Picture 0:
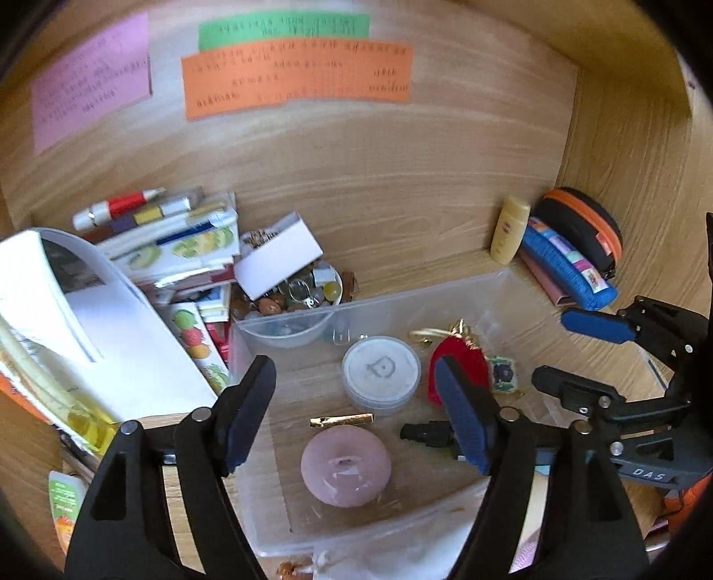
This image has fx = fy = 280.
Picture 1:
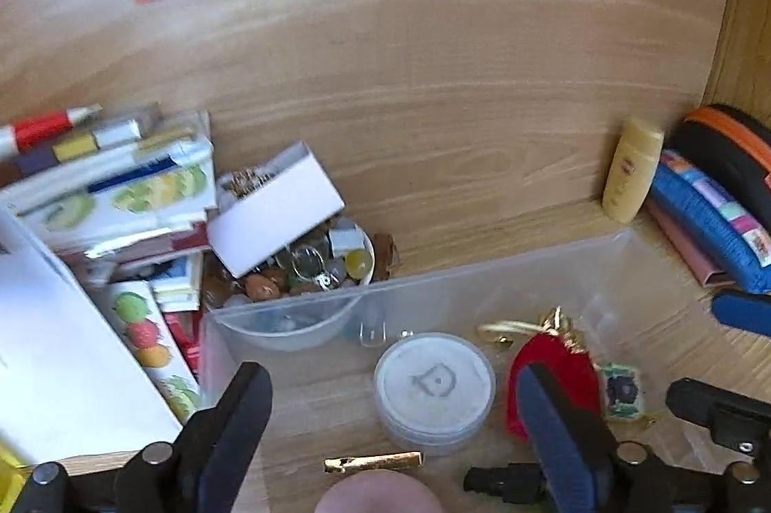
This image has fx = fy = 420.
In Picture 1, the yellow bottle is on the right.
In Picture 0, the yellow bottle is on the right.
